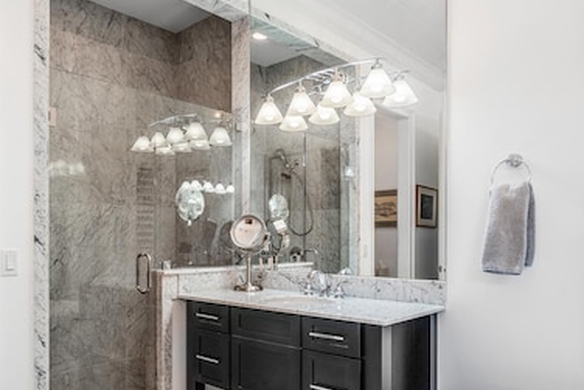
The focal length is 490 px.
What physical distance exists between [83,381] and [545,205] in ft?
8.41

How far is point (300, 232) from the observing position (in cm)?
295

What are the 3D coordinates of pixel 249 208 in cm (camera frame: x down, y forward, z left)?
(10, 314, 28)

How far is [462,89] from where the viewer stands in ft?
7.55

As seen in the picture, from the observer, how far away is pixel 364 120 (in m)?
2.68

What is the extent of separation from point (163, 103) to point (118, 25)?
73 cm

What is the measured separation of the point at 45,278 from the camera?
6.71 feet

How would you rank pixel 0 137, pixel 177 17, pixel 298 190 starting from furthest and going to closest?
1. pixel 177 17
2. pixel 298 190
3. pixel 0 137

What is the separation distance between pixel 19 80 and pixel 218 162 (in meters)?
1.38

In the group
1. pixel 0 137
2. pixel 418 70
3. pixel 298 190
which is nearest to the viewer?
pixel 0 137

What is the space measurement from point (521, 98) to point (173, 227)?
1.99 m

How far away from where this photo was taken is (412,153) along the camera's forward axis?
2.47 metres

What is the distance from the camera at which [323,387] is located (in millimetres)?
1998

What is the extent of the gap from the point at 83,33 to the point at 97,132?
2.53ft

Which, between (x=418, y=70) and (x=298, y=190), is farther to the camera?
(x=298, y=190)

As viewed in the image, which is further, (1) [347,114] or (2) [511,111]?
(1) [347,114]

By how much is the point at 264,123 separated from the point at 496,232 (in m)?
1.60

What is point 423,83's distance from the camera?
2.44 meters

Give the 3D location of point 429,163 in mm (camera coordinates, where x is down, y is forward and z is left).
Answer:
(-136, 2401, -640)

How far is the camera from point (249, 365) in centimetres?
228

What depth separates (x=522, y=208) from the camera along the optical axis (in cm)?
204

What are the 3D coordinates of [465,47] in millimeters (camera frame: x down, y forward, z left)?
(-641, 2314, -755)

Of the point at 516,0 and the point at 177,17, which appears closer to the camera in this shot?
the point at 516,0
